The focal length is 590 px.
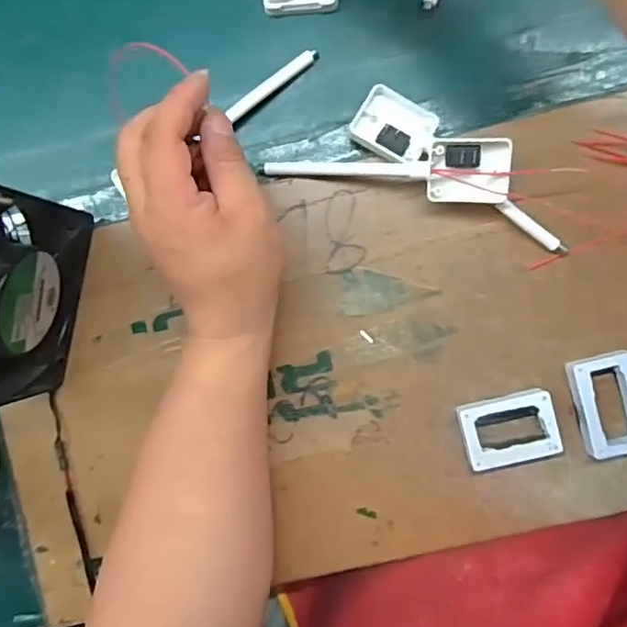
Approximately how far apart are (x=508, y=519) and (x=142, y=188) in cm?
30.3

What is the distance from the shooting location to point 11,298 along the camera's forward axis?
319 mm

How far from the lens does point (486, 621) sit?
0.943ft

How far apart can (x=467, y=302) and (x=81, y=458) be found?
0.28m

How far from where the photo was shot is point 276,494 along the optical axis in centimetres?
38.9

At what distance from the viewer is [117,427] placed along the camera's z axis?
400mm

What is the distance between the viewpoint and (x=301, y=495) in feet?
1.28

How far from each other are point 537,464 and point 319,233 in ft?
0.68

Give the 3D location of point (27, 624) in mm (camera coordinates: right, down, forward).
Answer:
(-199, 217, 407)

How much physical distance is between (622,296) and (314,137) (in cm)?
22.8

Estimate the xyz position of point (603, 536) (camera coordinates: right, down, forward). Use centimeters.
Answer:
(16.5, 12.7, 33.5)

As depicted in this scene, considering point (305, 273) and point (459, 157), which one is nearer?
point (459, 157)

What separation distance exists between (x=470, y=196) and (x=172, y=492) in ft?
0.81

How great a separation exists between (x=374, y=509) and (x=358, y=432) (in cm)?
5.2

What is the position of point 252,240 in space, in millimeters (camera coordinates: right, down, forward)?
(-32, -38, 312)

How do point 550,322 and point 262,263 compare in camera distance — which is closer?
point 262,263

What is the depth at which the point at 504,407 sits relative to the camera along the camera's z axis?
36.7 cm

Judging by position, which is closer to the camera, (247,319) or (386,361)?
(247,319)

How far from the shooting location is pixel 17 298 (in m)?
0.32

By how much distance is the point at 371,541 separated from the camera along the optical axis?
1.274ft

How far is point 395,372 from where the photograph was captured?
38.7cm
